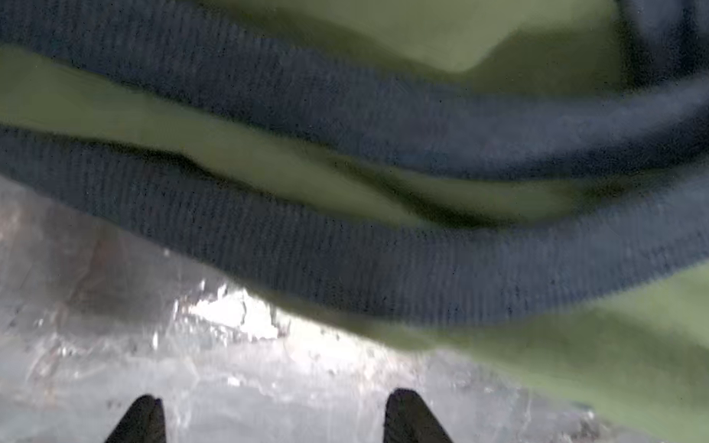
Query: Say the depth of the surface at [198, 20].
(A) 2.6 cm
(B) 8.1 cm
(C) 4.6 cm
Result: B
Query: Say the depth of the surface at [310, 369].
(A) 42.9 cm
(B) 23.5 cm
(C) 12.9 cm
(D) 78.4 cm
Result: C
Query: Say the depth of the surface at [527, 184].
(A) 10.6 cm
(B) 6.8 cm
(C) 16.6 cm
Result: A
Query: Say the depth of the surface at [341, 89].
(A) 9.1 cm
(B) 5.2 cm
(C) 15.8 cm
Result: A
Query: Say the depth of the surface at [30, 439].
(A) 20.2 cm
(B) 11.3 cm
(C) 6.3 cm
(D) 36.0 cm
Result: B
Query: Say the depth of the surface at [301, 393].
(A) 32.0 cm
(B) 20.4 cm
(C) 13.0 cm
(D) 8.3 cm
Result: C
